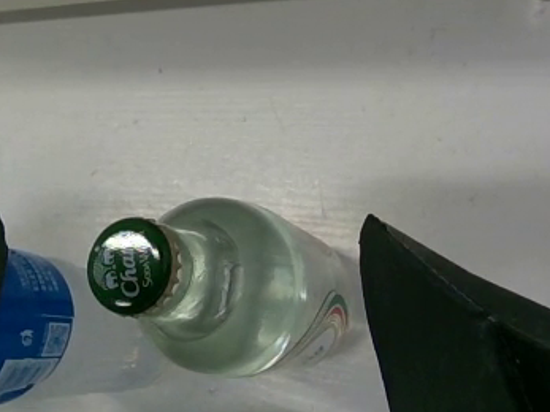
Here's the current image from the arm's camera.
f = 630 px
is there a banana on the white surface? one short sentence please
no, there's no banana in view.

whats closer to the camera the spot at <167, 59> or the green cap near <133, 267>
The green cap near <133, 267>

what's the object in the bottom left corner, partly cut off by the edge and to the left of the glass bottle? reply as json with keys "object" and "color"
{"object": "plastic bottle with a label", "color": "blue and clear"}

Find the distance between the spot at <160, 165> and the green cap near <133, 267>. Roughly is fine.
205 millimeters

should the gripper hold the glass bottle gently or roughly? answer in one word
gently

